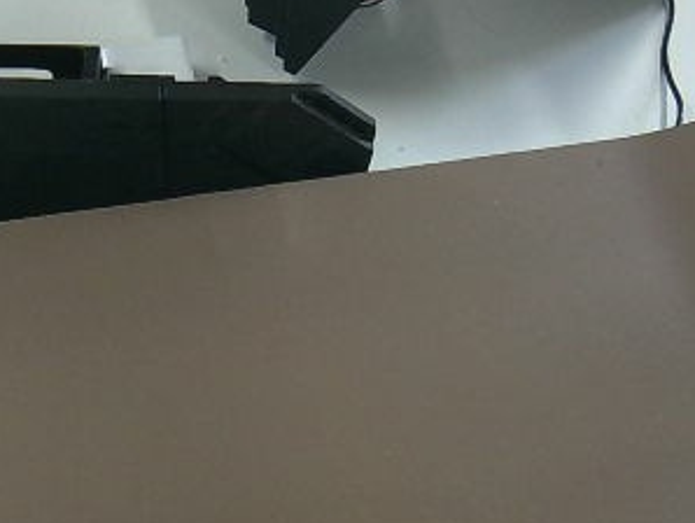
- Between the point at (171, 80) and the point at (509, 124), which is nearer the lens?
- the point at (171, 80)
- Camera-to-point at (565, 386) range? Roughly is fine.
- 533 millimeters
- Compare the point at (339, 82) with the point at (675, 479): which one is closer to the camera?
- the point at (675, 479)
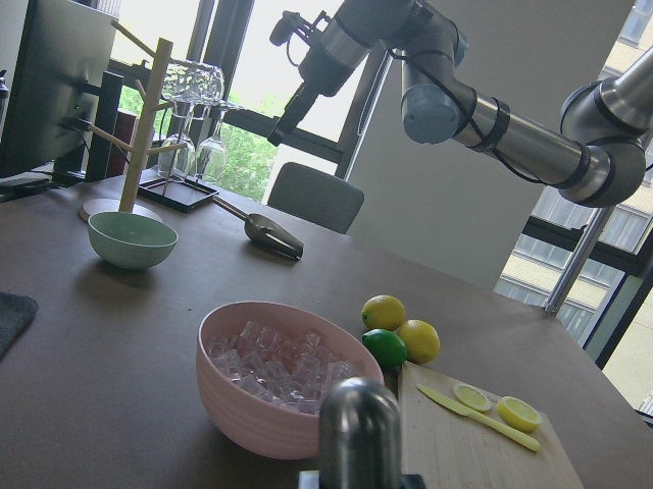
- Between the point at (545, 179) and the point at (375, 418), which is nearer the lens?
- the point at (375, 418)
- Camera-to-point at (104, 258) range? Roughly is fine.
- 710 millimeters
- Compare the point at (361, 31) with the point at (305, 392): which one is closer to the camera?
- the point at (305, 392)
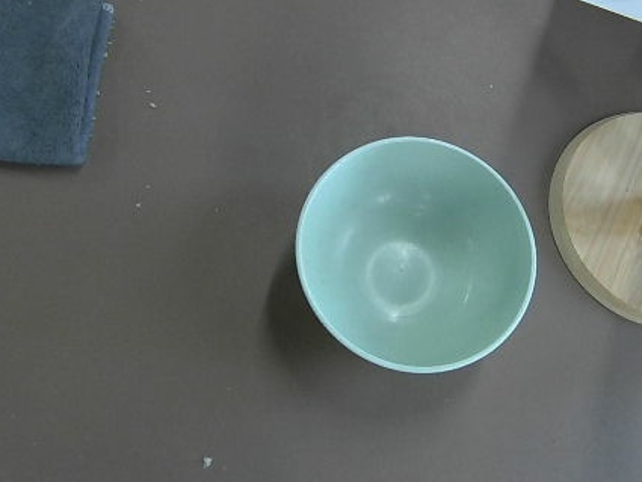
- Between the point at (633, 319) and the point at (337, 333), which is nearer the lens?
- the point at (337, 333)
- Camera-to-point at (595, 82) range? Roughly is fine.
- 484 millimeters
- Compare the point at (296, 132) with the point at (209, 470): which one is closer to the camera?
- the point at (209, 470)
